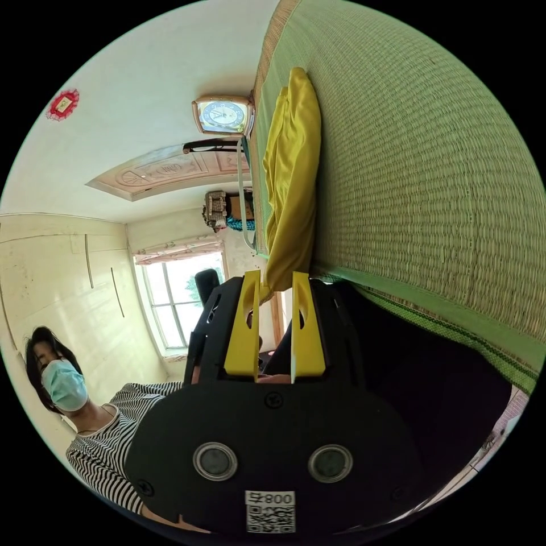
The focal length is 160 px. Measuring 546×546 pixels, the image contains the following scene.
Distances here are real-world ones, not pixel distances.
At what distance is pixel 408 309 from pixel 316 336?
9.2 cm

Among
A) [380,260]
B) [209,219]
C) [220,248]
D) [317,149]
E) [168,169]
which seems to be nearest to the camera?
[380,260]

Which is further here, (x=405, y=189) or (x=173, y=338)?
(x=173, y=338)

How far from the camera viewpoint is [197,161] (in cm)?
126.1

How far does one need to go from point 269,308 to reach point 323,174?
329.0 centimetres

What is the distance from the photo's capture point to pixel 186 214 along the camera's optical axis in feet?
8.483

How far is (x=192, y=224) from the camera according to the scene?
8.717 feet

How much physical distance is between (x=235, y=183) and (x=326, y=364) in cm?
232.0

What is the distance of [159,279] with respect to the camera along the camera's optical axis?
2.967 m

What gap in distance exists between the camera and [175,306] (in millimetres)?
3178

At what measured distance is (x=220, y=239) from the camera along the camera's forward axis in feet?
9.149

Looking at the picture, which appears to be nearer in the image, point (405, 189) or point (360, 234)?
point (405, 189)

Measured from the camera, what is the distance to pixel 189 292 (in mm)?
3151

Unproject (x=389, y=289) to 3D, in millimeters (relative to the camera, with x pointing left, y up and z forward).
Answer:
(-95, -10, 113)

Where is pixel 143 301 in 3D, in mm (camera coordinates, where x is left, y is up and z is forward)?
(2989, -531, 2861)

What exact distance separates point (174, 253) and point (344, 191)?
3.309m

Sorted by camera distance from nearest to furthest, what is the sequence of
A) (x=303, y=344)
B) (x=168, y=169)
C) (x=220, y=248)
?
(x=303, y=344) → (x=168, y=169) → (x=220, y=248)

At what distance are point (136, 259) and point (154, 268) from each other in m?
0.444

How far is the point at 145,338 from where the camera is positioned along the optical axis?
9.200 feet

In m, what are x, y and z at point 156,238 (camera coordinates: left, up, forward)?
(2.343, 0.789, 2.576)

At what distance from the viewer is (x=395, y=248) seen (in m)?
0.102

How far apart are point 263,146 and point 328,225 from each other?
61.0 centimetres

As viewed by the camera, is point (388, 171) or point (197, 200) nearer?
point (388, 171)
